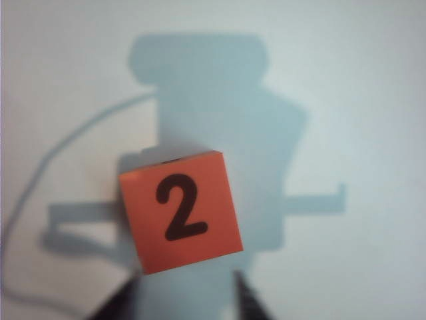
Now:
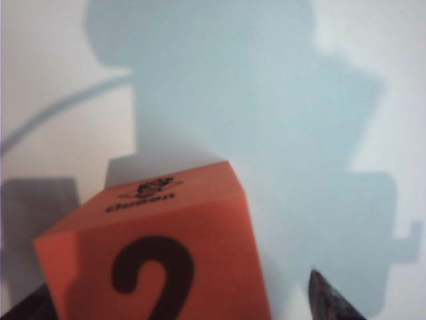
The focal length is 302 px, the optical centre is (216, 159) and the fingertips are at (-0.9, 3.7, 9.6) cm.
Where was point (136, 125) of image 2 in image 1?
[159, 127]
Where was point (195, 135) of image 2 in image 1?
[195, 134]
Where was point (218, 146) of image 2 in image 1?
[209, 141]
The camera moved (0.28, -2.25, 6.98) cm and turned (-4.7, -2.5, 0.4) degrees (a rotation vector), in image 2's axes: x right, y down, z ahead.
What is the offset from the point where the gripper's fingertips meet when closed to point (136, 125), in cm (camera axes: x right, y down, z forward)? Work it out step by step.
Same point in image 1: (159, 127)
Lens distortion: small
With the camera's turn undone = (159, 127) rotated by (4.7, 2.5, -0.4) degrees = (172, 102)
Shift in x = 172 - 136 = 36 px
Pixels from centre = 172 - 216 = -44 px
Depth = (focal length * move right - pixels from centre * move ahead) / shift = (302 * 0.28 - (-44) * 6.98) / 36 = (84.56 - (-307.12)) / 36 = 391.68 / 36 = 10.9 cm
Right of the camera = (x - centre x) * depth / focal length = (136 - 216) * 10.9 / 302 = -2.9 cm
Down from the camera = (y - centre y) * depth / focal length = (125 - 159) * 10.9 / 302 = -1.2 cm
From the fingertips = (right, down, depth) - fingertips = (-2.9, -1.2, 10.9) - (-0.9, 3.7, 9.6) = (-2.0, -4.9, 1.3) cm
Is that point where the fingertips would close? no
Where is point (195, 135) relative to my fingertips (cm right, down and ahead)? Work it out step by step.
Same point in image 1: (195, 134)
Lens distortion: small
With the camera's turn undone = (195, 134) rotated by (4.7, 2.5, -0.4) degrees = (208, 109)
Shift in y = 109 - 135 = -26 px
Pixels from centre = 109 - 159 = -50 px
Depth = (focal length * move down - pixels from centre * move ahead) / shift = (302 * (-2.25) - (-50) * 6.98) / (-26) = (-679.5 - (-349)) / (-26) = -330.5 / (-26) = 12.7 cm
Right of the camera = (x - centre x) * depth / focal length = (195 - 216) * 12.7 / 302 = -0.9 cm
Down from the camera = (y - centre y) * depth / focal length = (135 - 159) * 12.7 / 302 = -1.0 cm
From the fingertips = (right, down, depth) - fingertips = (-0.9, -1.0, 12.7) - (-0.9, 3.7, 9.6) = (0.0, -4.7, 3.1) cm
Is that point where the fingertips would close? no
